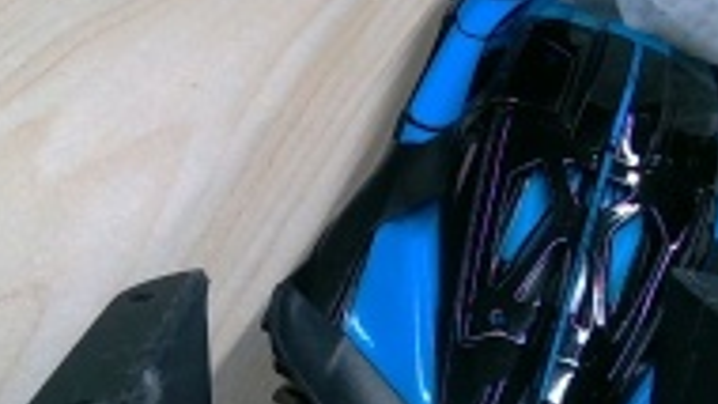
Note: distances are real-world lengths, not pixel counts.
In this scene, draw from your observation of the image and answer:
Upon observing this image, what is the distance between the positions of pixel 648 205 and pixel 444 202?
2.6cm

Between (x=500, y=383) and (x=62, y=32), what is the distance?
12.0 centimetres

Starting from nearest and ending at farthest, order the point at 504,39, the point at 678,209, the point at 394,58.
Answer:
the point at 678,209
the point at 504,39
the point at 394,58

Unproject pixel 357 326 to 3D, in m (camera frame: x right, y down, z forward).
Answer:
(0.000, 0.014, 0.089)

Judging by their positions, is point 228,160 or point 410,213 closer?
point 410,213

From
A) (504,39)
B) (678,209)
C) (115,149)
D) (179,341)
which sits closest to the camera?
(179,341)

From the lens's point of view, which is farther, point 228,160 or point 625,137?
point 228,160

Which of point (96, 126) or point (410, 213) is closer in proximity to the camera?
point (410, 213)

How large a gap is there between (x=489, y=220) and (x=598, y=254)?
0.044 feet

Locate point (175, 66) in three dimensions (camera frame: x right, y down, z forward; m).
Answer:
(-0.037, -0.027, 0.168)

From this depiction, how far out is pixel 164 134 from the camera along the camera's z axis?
0.157 metres

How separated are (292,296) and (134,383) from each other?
22mm

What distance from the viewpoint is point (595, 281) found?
96 millimetres

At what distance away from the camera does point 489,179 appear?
102mm

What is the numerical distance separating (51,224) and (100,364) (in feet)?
0.240

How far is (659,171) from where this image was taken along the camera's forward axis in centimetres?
10.7

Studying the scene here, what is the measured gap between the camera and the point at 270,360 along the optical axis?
0.131 meters

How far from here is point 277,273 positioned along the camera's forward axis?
0.463 ft

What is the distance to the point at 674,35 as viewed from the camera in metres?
0.133

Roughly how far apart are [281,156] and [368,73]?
0.031m

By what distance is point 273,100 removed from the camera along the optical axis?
16.7 centimetres

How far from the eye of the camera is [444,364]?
9.9cm

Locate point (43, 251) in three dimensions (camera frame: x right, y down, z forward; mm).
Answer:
(-53, 8, 137)
